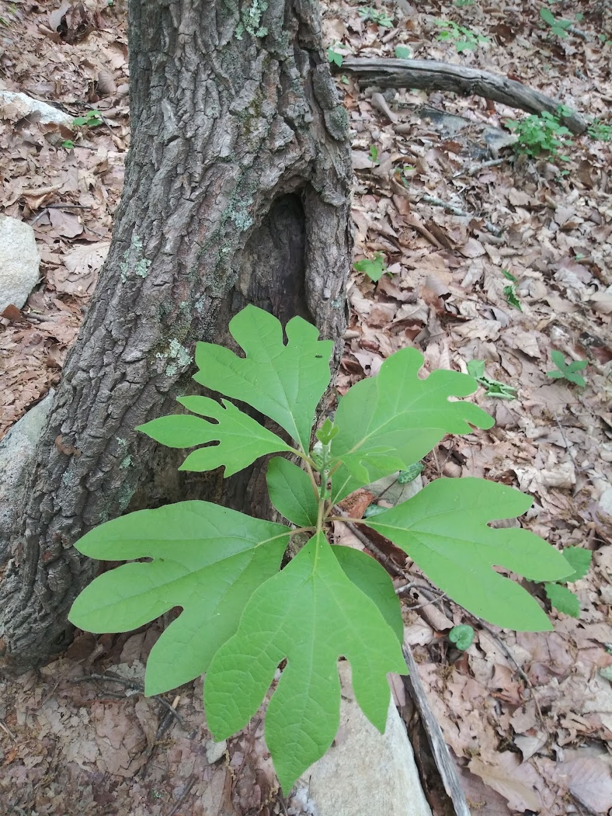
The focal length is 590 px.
The width of the mitten-shaped leaf near 312,655 is 13.4 cm.
Side to side, the width of the small green seedling near 321,575 is about 34.7 cm.
